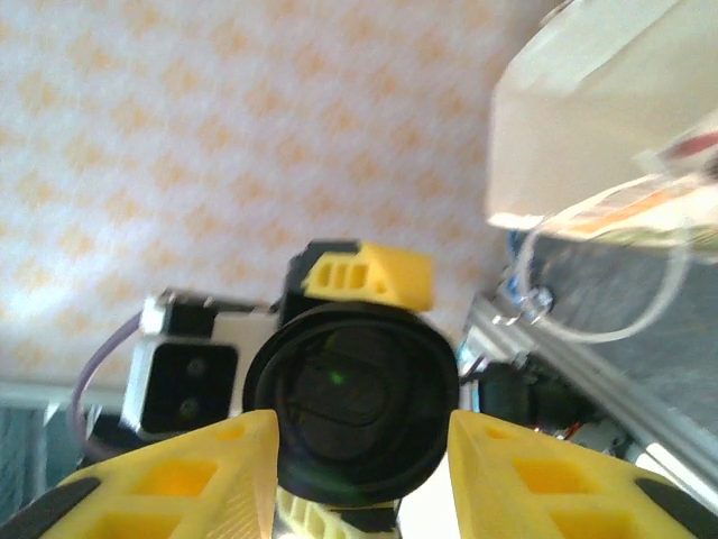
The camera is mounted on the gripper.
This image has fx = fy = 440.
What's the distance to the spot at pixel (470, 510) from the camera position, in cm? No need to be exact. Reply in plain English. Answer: 8cm.
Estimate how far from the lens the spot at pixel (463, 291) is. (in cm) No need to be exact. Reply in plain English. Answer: It's 86cm away.
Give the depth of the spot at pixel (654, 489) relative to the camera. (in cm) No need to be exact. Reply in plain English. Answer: I'd estimate 6cm.
